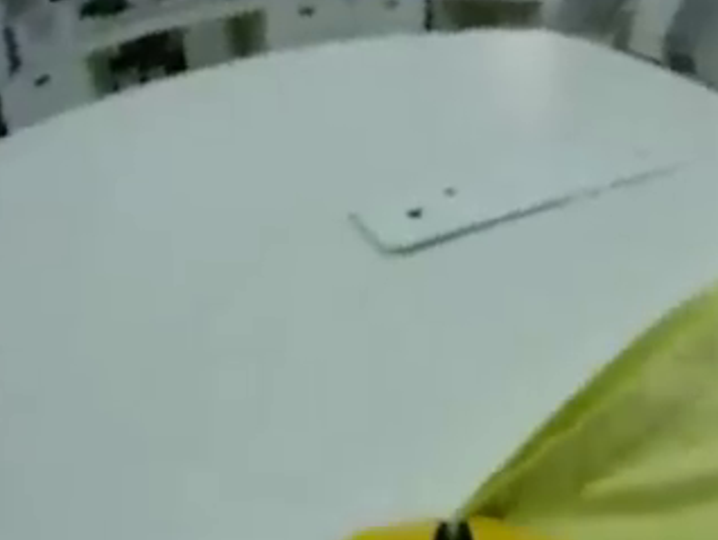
What's the 3D distance pixel 554,317 to the worktop at 159,349 in cm? Digits only. Answer: 18
From the camera, how far is pixel 100,23 in cm? Digits only. Answer: 362
Tell me if pixel 685,93 is nearer to the camera than 33 cm. Reply YES or NO. Answer: NO
what is distance of the worktop at 159,349 to the camera
Use cm. Digits only. Answer: 20
Say the depth of pixel 610,272. Use cm. Digits only. Answer: 23
Estimate how far pixel 610,272 lies from pixel 215,380 in the physical scene. Use cm. Digits only. Answer: 20
